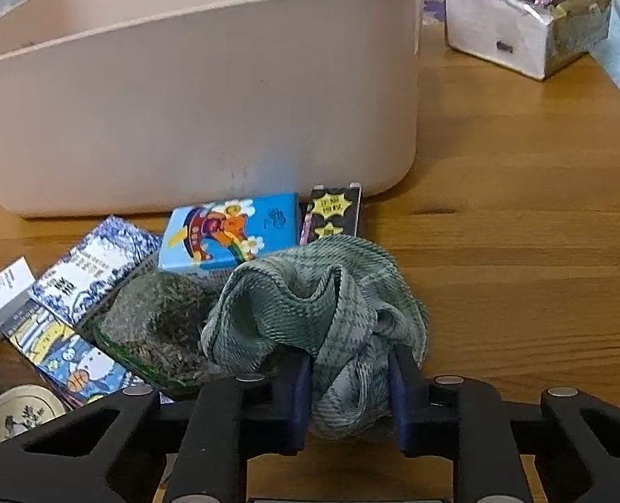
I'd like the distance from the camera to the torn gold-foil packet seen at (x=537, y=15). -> Maybe 32.0 cm.
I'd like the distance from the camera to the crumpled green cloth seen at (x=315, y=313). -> Maybe 13.8 cm.
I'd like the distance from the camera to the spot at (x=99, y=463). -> Maybe 6.7 cm.
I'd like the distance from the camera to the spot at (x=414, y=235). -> Maybe 25.1 cm.
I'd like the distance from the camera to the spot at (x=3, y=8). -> Maybe 44.5 cm.
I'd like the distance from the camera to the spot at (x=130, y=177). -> Maybe 26.4 cm.
